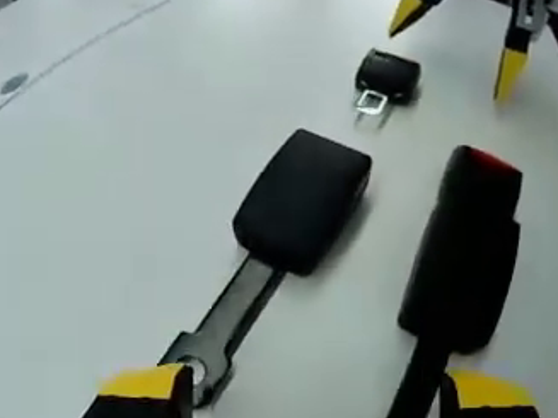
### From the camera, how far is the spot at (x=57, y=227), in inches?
It's 7.9 in away.

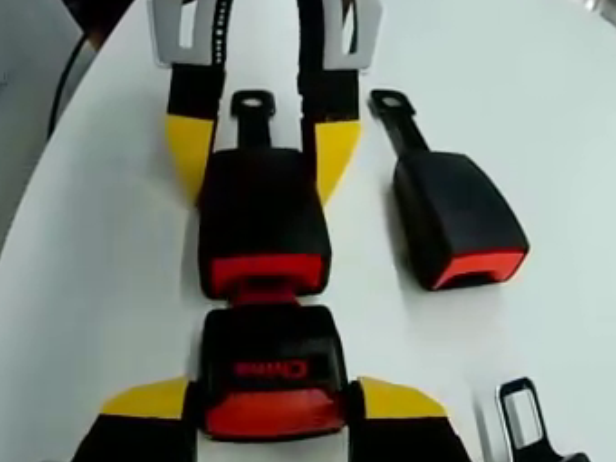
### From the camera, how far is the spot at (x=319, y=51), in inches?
It's 6.1 in away.

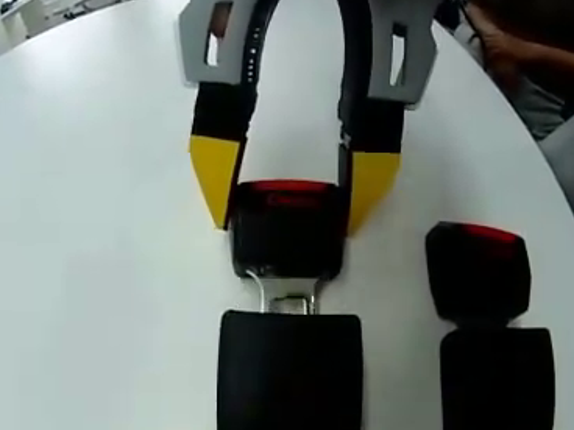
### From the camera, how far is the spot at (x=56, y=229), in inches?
It's 6.7 in away.

